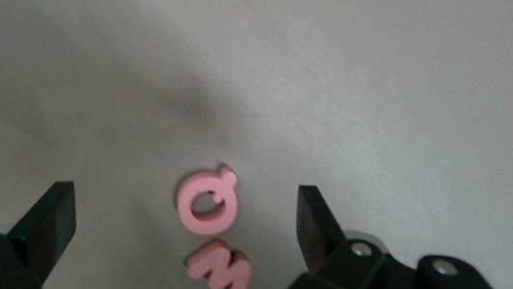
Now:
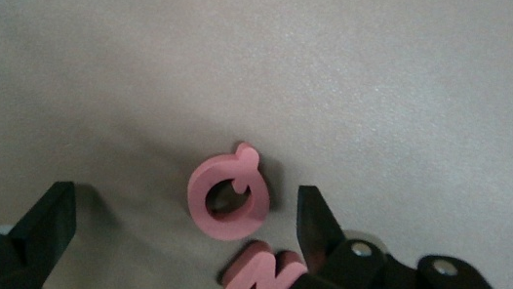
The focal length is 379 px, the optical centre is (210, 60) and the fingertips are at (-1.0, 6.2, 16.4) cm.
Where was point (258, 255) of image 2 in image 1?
[218, 249]
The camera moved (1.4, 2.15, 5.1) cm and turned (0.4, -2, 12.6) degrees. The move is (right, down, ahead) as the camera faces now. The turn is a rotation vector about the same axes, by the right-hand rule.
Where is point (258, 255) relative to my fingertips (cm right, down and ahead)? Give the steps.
Match in image 1: (218, 249)
Lens distortion: small
Without the rotation = (218, 249) rotated by (-0.4, 2, -12.6) degrees = (273, 245)
Disparity in x = 273 - 258 = 15 px
Pixels from centre = 273 - 210 = 63 px
Depth = (focal length × move right - pixels from centre × move ahead) / disparity = (379 × 1.4 - 63 × 5.1) / 15 = (530.6 - 321.3) / 15 = 209.3 / 15 = 14.0 cm
Right of the camera = (x - centre x) × depth / focal length = (258 - 210) × 14.0 / 379 = 1.8 cm
Down from the camera = (y - centre y) × depth / focal length = (255 - 60) × 14.0 / 379 = 7.2 cm
Offset = (right, down, depth) - fingertips = (1.8, 7.2, 14.0) - (-1.0, 6.2, 16.4) = (2.8, 1.0, -2.4) cm
Would the fingertips close on that exact spot? maybe
